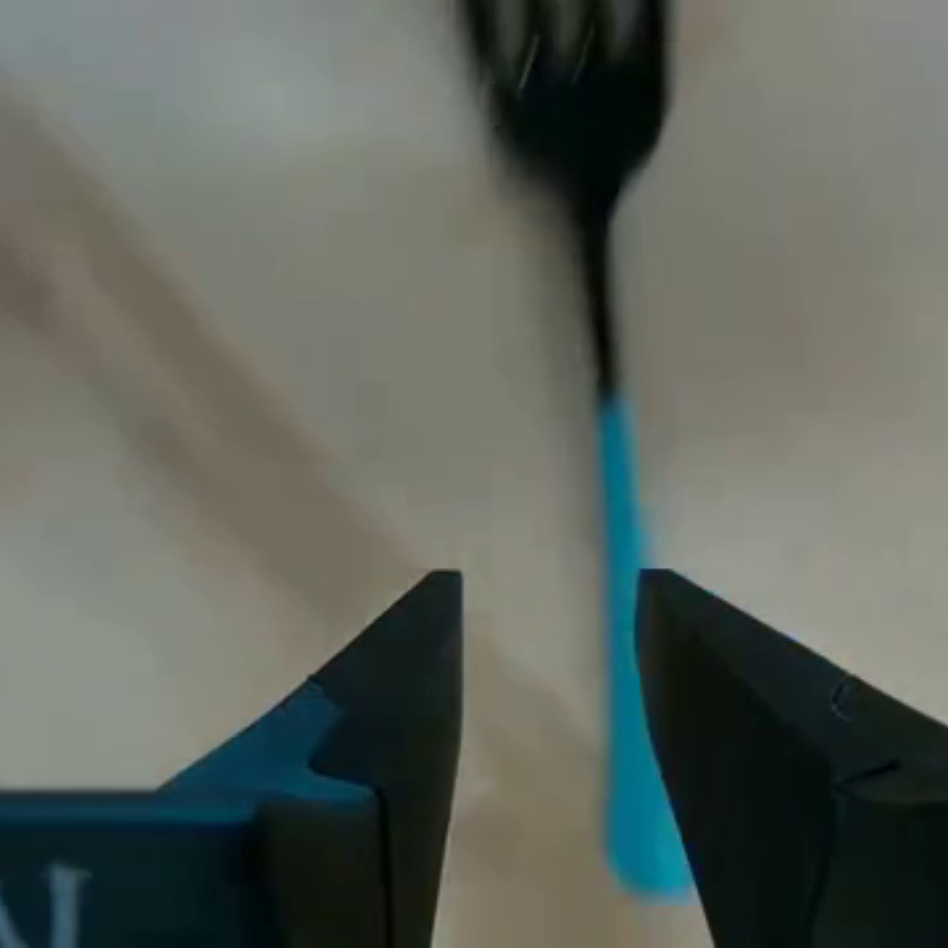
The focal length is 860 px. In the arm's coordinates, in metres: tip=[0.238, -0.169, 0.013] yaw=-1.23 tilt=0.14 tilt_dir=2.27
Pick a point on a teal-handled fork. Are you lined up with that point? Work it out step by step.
Teal-handled fork: at (609, 420)
Going straight down, the gripper lands at: (577, 548)
Offset right in the picture: about 0.003 m
Offset up in the picture: about 0.020 m
Picture right, in the arm's axes = (cos(yaw), sin(yaw)) = (cos(-1.23), sin(-1.23)) = (0.334, -0.942)
Picture up, in the arm's axes = (-sin(yaw), cos(yaw)) = (0.942, 0.334)
Move = offset right * picture right + offset up * picture up = 0.003 * (0.334, -0.942) + 0.020 * (0.942, 0.334) = (0.020, 0.004) m
Goal = tip + move = (0.238, -0.169) + (0.020, 0.004) = (0.258, -0.165) m
Distance to move = sqrt(0.020^2 + 0.004^2) = 0.02040 m
Lined up (within 0.02 m)? 0.02040 >= 0.02, so no
